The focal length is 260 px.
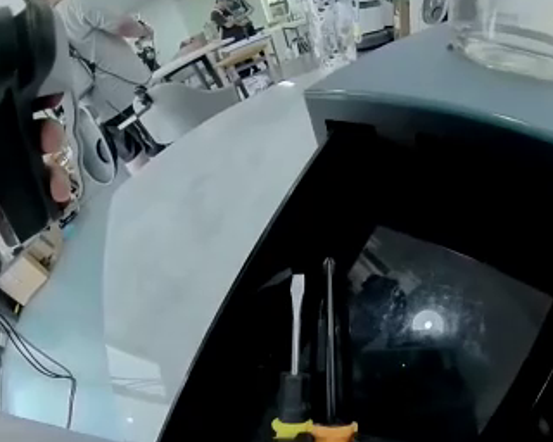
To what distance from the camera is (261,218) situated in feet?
1.033

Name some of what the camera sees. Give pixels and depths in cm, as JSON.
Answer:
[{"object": "dark open box", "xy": [498, 125], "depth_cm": 6.3}]

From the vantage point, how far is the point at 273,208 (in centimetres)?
32.0

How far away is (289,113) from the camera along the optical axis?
50.9 cm

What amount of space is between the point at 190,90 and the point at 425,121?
1260mm

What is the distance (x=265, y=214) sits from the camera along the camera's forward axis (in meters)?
0.318

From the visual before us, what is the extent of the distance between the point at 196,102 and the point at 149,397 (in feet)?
4.027

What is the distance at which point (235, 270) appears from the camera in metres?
0.273

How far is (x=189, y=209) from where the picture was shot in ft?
1.287

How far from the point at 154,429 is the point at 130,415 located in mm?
40

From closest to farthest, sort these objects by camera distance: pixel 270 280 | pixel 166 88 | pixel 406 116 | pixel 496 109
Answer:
1. pixel 496 109
2. pixel 406 116
3. pixel 270 280
4. pixel 166 88

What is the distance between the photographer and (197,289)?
0.906ft

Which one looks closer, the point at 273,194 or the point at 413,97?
the point at 413,97

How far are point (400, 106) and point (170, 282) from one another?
294 millimetres

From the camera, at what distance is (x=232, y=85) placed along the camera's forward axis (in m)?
1.300

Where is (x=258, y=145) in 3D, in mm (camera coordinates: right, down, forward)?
(-31, -124, 450)

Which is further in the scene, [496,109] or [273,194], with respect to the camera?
[273,194]

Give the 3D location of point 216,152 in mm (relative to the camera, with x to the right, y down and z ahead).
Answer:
(-107, -123, 491)
